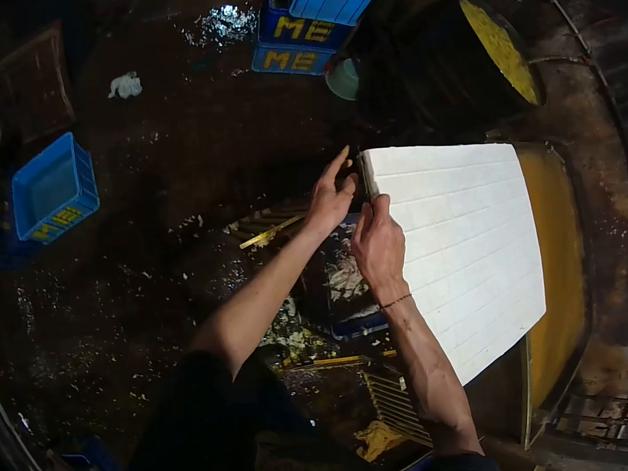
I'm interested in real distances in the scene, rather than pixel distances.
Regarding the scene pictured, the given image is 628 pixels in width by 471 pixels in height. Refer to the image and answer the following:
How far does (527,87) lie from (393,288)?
3.262 ft

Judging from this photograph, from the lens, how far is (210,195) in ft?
4.266

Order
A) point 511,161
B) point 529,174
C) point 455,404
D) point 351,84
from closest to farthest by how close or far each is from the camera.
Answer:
point 455,404, point 511,161, point 529,174, point 351,84

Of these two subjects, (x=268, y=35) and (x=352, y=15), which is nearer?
(x=352, y=15)

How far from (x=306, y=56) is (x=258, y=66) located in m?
0.283

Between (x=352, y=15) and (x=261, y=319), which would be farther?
(x=352, y=15)

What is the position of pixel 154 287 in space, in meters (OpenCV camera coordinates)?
(-0.761, 0.240, 1.120)

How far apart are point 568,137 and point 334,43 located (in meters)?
1.448

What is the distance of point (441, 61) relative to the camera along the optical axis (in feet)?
2.443

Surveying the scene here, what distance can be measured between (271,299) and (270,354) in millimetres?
1041

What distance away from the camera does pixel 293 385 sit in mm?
1250

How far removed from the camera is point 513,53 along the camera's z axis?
70.6 centimetres

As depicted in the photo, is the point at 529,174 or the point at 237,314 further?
the point at 529,174

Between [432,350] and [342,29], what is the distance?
152.0 cm

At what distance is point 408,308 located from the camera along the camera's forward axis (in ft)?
1.081

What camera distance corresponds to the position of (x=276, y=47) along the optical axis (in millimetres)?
1227

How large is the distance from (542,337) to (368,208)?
4.045 feet

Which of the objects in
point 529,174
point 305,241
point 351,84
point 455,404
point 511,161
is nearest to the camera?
point 455,404

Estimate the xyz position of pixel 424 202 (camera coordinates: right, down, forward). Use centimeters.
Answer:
(19.5, -6.0, 45.6)

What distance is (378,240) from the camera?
1.160ft

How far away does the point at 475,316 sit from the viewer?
480 mm

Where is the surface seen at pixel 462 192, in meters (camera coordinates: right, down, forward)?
(0.297, -0.088, 0.489)

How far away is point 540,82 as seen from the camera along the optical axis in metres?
0.722
